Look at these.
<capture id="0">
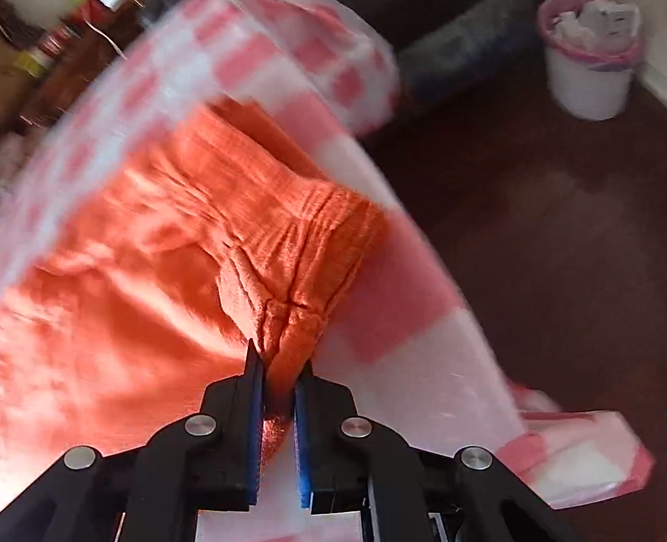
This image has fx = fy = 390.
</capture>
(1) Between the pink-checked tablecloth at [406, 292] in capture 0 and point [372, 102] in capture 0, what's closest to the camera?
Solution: The pink-checked tablecloth at [406, 292] in capture 0 is in front.
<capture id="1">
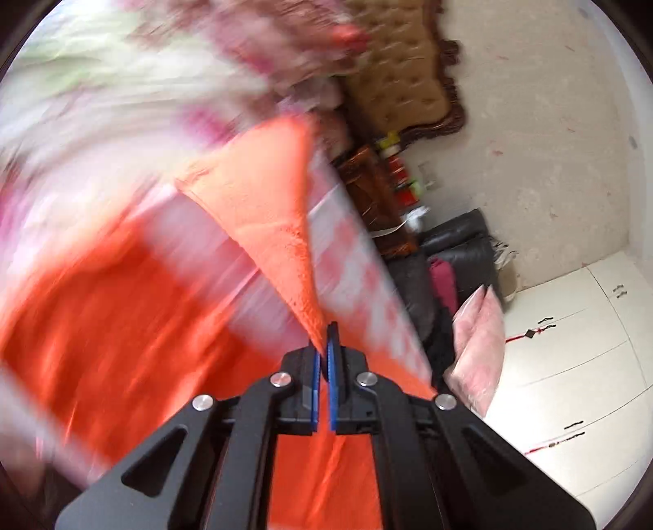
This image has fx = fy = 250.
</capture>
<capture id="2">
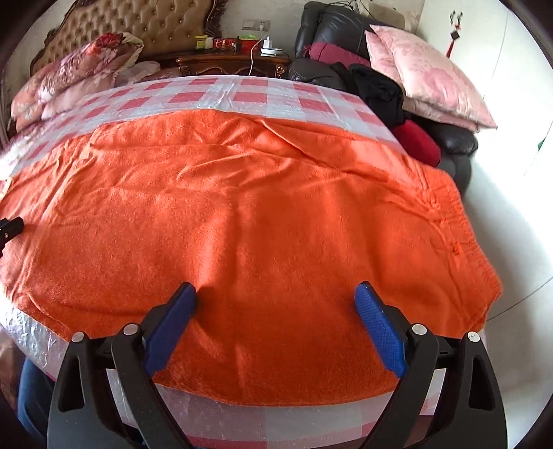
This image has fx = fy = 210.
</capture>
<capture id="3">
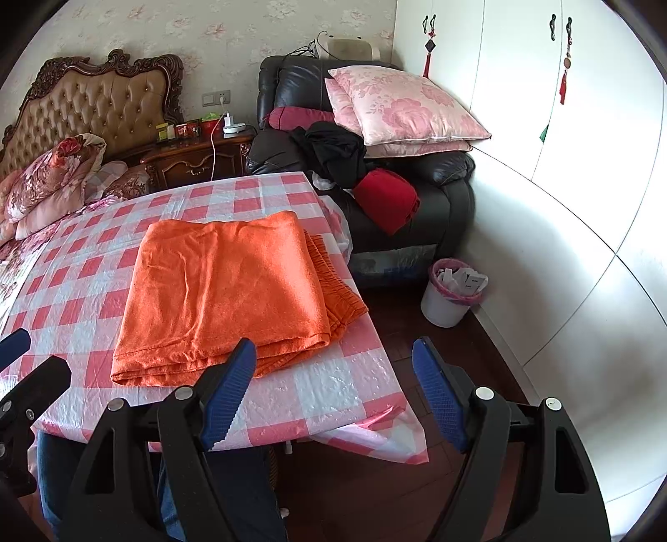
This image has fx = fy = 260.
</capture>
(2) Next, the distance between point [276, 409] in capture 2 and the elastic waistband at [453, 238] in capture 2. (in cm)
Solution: Somewhere around 18.5 cm.
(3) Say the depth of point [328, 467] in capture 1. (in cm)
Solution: Somewhere near 25.1 cm.
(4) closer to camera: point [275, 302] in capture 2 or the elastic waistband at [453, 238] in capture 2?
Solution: Point [275, 302] in capture 2, I think.
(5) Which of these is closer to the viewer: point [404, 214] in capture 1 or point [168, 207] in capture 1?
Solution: Point [168, 207] in capture 1, it seems.
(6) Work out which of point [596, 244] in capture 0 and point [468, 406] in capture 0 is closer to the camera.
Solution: Point [468, 406] in capture 0 is the nearer one.
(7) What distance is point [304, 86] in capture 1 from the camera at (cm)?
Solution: The depth is 80.0 cm.
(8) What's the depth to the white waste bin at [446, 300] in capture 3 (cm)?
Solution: Roughly 91.9 cm from the viewpoint.
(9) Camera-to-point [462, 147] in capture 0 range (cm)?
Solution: 84.7 cm or so.
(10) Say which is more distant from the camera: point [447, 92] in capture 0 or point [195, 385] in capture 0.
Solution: I'd go with point [447, 92] in capture 0.
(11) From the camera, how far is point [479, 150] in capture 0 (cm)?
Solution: 82.5 cm or so.
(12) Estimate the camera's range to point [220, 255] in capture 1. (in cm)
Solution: Its depth is about 22.7 cm.
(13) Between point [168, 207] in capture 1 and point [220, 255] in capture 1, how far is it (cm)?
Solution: Somewhere around 6.9 cm.
